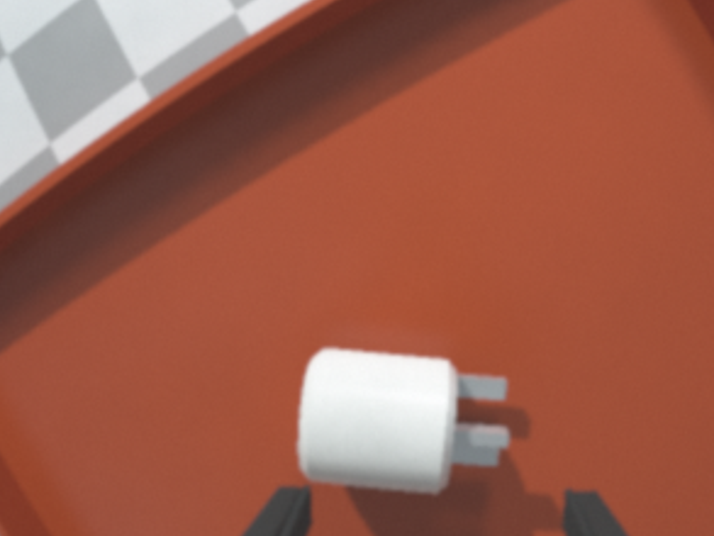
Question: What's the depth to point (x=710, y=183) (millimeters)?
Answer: Somewhere near 224 millimeters.

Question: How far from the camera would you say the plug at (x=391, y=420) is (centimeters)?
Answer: I'd say 19.6 centimeters.

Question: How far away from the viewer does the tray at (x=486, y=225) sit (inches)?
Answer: The depth is 9.2 inches.

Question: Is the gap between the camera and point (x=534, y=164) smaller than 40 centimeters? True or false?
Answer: true

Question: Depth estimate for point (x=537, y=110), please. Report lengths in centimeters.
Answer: Looks like 22.9 centimeters.

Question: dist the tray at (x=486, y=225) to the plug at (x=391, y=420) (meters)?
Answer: approx 0.074 meters

